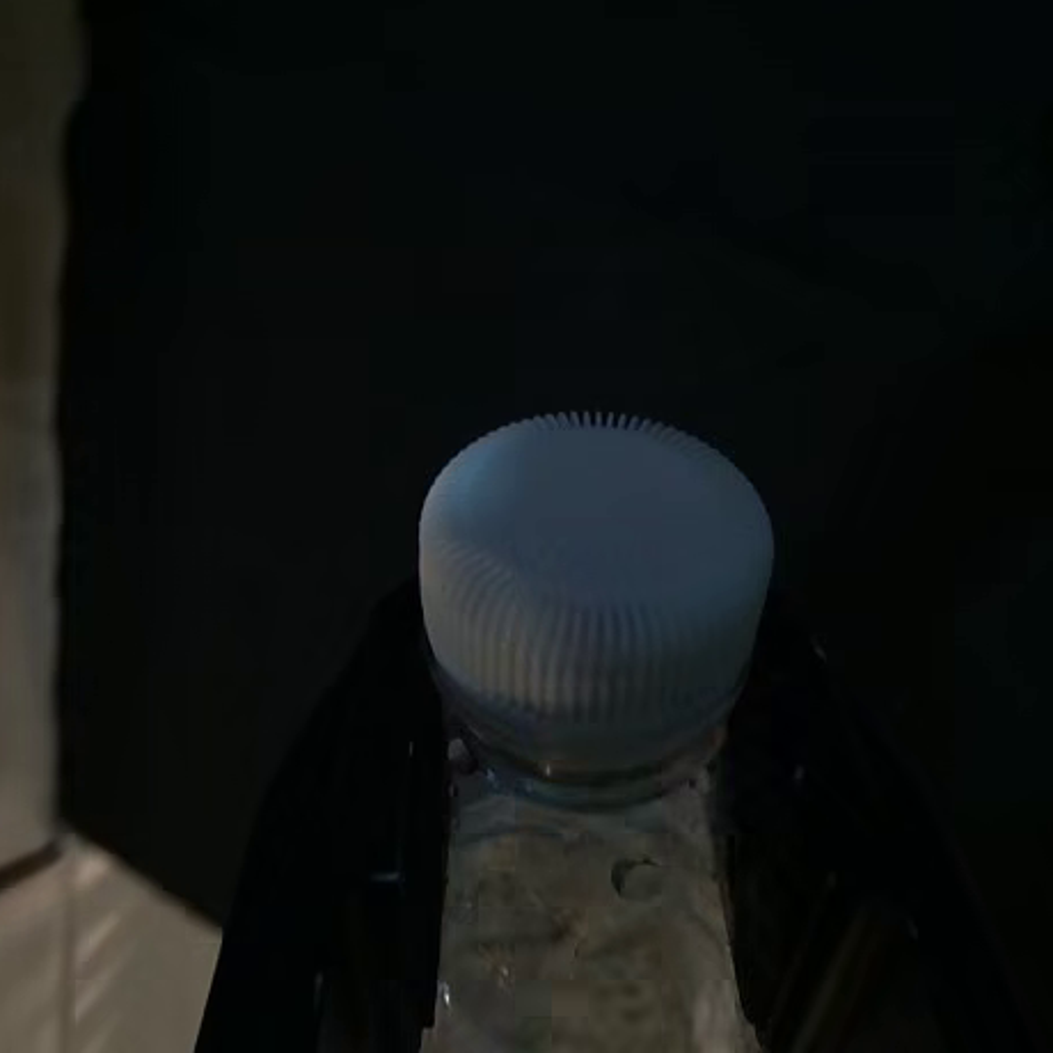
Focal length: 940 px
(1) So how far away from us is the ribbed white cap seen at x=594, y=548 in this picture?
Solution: 0.071 m
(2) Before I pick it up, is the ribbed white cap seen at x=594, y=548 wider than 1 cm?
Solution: Yes
